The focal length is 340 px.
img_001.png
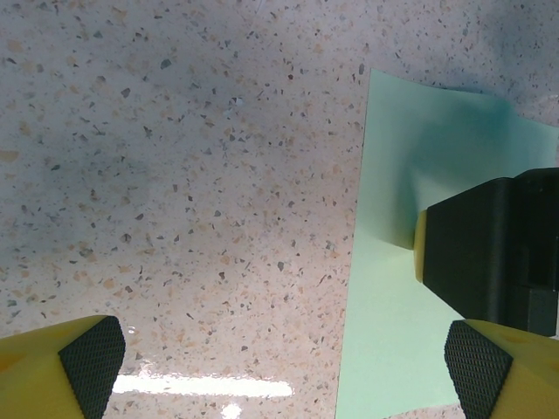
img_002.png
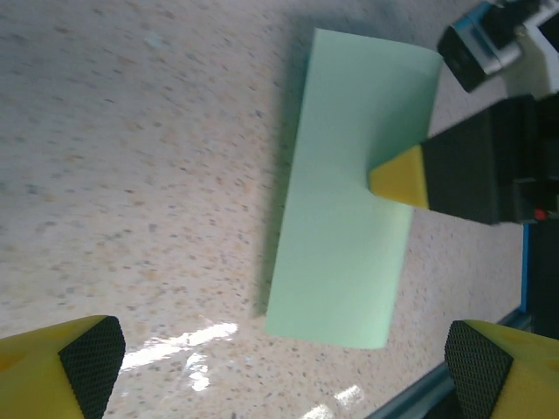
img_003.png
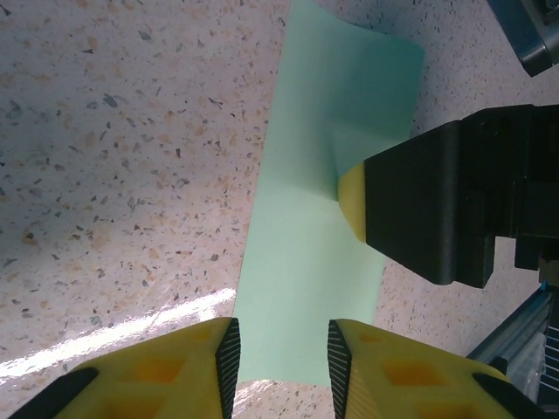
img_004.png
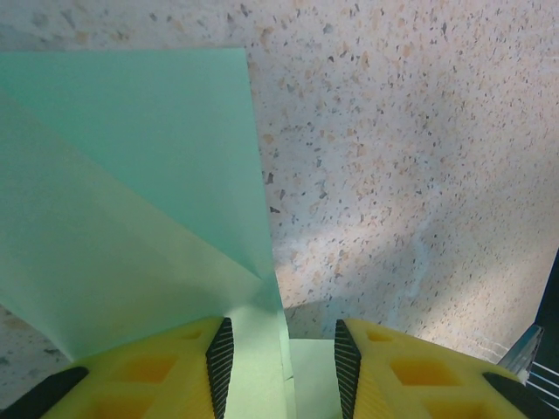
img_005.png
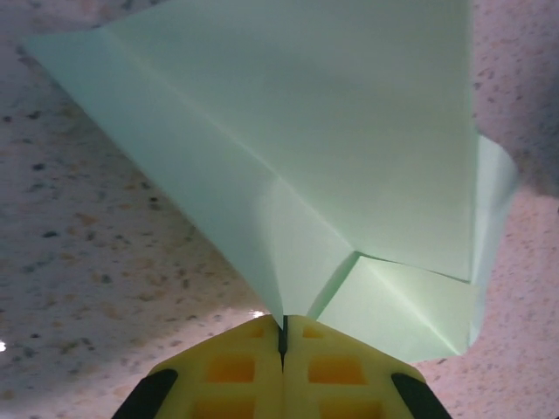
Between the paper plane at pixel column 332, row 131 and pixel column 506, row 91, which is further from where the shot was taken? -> pixel column 506, row 91
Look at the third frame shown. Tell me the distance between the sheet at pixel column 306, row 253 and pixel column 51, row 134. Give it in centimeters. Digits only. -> 13
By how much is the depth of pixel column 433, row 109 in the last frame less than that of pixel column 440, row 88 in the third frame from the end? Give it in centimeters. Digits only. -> 12
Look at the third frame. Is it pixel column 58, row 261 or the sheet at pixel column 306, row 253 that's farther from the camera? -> sheet at pixel column 306, row 253
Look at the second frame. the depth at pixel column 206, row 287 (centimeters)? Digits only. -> 20
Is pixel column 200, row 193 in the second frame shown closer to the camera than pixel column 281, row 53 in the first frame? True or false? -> false
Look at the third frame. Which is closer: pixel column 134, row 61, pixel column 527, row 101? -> pixel column 134, row 61
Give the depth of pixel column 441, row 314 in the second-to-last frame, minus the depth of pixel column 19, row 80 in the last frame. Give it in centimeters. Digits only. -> 15
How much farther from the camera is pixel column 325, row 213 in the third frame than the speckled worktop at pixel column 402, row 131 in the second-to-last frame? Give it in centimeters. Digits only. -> 6
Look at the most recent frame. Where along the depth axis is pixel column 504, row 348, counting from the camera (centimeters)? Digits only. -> 20
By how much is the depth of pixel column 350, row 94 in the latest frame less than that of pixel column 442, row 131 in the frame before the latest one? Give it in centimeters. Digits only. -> 4
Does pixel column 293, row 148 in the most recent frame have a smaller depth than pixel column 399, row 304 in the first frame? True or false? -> true
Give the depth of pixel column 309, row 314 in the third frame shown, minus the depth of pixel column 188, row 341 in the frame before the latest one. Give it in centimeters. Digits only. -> 12
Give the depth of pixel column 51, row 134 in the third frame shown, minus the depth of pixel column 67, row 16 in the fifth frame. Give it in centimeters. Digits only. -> 3
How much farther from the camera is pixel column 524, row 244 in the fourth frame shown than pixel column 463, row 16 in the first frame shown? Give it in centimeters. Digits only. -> 11
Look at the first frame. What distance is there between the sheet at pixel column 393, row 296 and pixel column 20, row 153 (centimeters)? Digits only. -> 18
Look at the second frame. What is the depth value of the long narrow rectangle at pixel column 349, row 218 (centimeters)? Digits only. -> 21
